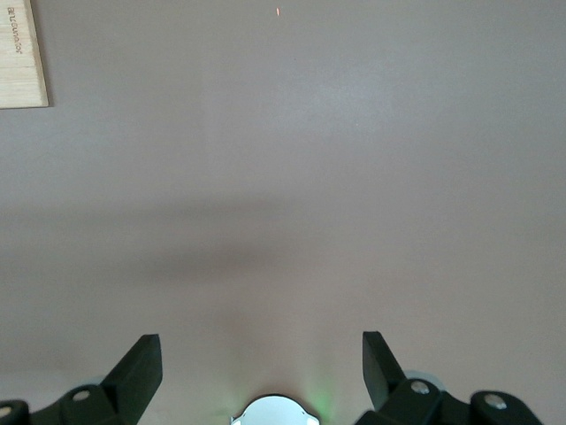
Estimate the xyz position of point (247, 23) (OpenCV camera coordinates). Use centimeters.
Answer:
(-6.5, -32.2, 57.6)

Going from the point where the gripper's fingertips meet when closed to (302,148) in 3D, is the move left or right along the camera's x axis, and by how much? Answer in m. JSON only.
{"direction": "right", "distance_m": 0.042}

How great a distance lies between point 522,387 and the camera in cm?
70.4

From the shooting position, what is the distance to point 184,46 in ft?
1.920

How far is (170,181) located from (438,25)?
1.769ft

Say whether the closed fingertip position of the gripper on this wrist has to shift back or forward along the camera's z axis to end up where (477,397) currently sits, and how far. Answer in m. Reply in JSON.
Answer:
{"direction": "back", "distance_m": 0.066}

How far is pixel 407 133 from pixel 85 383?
0.826 m

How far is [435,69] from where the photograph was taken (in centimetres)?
58.5

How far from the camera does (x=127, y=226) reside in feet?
2.134

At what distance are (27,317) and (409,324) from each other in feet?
2.541

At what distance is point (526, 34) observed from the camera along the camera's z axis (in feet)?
1.871

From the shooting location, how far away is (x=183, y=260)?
66.2 cm

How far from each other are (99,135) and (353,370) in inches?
26.49

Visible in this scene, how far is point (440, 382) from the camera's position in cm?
70.5

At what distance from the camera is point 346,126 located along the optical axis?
60.7cm

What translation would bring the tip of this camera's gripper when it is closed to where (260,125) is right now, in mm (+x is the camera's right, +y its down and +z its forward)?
(-33, -217, 446)

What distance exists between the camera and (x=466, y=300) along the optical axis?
66.8cm

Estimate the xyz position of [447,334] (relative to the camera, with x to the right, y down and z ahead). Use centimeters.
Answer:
(32.5, 24.2, 68.3)

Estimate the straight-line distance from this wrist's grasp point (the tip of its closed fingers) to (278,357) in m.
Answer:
0.586

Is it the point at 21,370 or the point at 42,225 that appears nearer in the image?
the point at 42,225

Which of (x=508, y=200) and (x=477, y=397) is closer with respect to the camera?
(x=477, y=397)

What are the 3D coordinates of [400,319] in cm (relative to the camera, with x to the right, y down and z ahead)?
(22.9, 21.0, 67.9)

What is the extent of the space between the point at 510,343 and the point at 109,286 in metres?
0.814

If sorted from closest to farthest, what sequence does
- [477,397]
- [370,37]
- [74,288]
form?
[477,397] → [370,37] → [74,288]

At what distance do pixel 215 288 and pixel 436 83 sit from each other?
0.552 m

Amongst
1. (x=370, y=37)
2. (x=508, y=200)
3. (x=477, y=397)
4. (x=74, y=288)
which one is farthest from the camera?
(x=74, y=288)

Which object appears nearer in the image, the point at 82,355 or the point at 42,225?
the point at 42,225
